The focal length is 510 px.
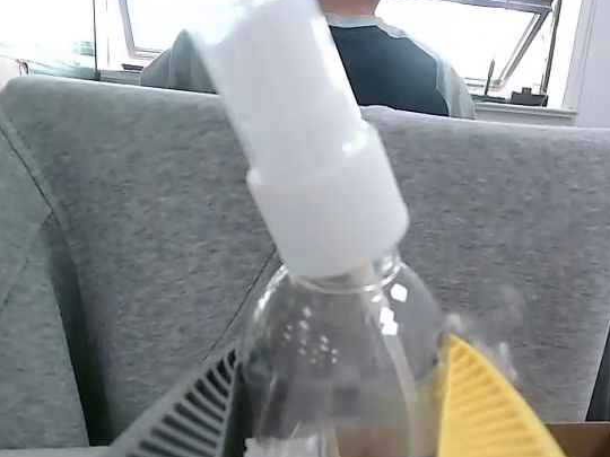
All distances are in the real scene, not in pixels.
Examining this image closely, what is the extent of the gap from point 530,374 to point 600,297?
6.5 centimetres

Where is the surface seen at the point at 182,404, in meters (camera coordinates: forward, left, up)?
(0.096, 0.023, -0.033)

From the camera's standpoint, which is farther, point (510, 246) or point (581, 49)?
point (581, 49)

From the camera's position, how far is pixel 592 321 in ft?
1.040

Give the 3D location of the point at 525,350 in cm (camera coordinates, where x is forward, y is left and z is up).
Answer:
(31.6, -13.9, -7.7)

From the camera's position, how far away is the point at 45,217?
0.290 meters

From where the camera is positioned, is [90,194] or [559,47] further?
[559,47]

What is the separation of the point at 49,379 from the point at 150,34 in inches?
88.49

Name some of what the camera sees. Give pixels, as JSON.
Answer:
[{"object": "clear bottle", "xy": [336, 353]}]

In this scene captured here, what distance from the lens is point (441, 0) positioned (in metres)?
2.338

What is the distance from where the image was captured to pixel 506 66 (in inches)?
94.25

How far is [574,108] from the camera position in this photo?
7.477 ft

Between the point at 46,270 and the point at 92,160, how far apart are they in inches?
2.67

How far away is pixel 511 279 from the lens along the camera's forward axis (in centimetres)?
30.5

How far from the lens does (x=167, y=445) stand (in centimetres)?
8.7

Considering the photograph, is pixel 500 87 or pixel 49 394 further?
pixel 500 87

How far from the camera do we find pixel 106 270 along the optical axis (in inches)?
11.83

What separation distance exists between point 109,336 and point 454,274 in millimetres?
210
